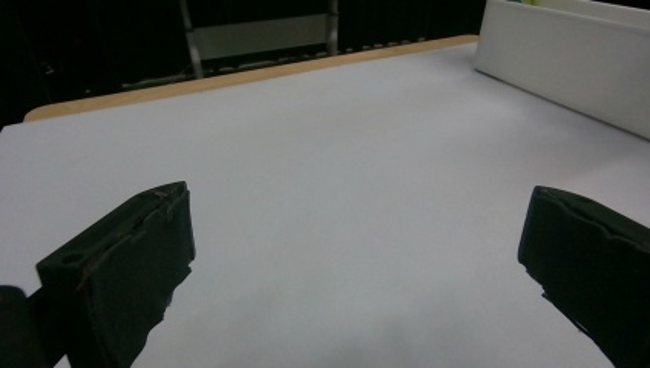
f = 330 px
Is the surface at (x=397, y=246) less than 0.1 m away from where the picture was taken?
No.
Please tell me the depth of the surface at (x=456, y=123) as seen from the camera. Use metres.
0.357 m.
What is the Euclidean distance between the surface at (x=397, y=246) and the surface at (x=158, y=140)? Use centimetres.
24.6 cm.
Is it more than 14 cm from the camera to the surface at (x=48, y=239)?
Yes.
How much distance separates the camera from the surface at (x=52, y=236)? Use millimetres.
222 mm.
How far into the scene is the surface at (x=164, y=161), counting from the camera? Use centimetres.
29.3 cm.
